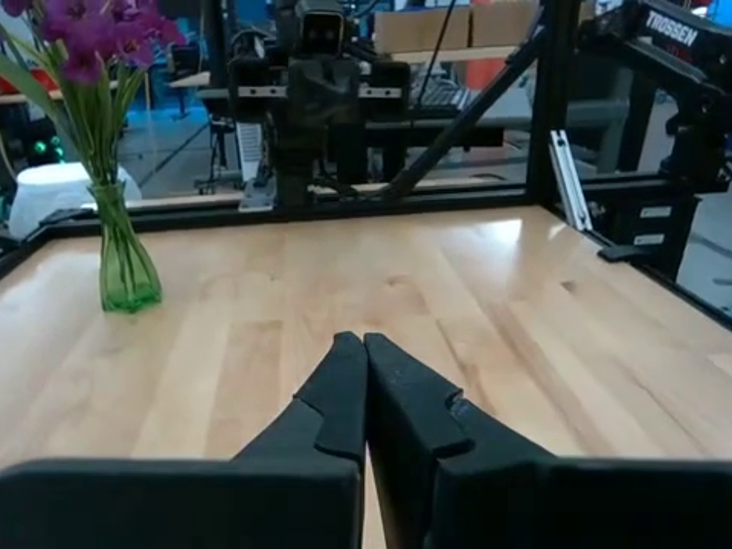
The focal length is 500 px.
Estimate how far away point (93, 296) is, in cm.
54.5
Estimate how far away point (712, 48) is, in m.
0.650
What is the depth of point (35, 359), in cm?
43.5
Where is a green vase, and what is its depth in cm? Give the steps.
Position in the image: (131, 292)
Edge pixels: (120, 185), (132, 311)
Apparent size = sqrt((132 - 120)^2 + (311 - 185)^2) = 127 px
Real size: about 12.7 cm
Distance from the camera = focal length * real size / apparent size = 500 * 12.7 / 127 = 50.0 cm
